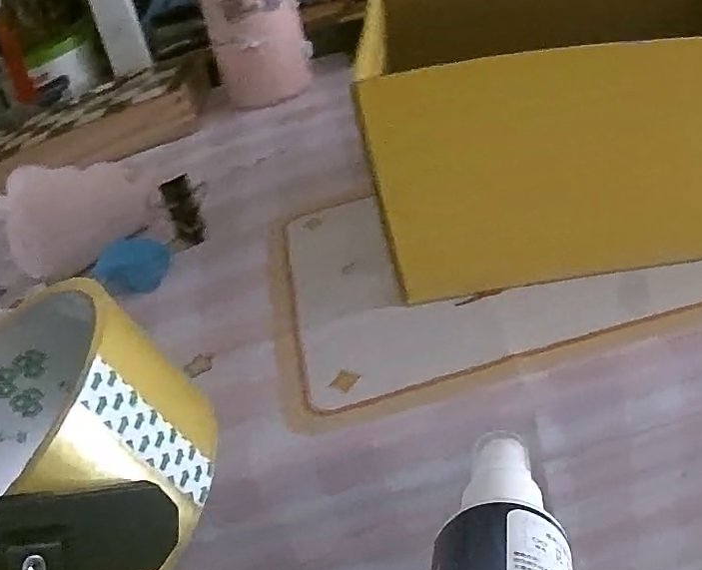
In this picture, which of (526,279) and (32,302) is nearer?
(32,302)

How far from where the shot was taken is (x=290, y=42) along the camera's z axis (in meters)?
0.663

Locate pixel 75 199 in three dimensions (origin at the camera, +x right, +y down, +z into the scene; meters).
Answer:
(-0.184, -0.063, 0.475)

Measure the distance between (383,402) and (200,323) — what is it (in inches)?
5.28

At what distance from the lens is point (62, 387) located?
0.197 meters

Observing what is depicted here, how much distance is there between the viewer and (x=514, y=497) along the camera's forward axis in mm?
143

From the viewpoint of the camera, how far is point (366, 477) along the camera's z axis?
30.0 centimetres

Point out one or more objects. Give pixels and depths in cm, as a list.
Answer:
- open yellow cardboard box (614, 177): 31.7 cm
- table (624, 396): 29.2 cm

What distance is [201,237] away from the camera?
0.482 meters

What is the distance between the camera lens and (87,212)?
47.8 centimetres

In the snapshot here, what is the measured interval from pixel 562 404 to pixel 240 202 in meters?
0.297

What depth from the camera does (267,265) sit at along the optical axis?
43.3 centimetres

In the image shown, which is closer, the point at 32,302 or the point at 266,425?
the point at 32,302

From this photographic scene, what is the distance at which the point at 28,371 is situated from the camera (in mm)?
193

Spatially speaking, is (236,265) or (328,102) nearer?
(236,265)

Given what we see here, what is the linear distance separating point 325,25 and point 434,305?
1.719 feet

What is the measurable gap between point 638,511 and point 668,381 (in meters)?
0.078

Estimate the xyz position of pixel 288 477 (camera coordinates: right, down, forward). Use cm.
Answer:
(-2.7, 7.8, 29.9)
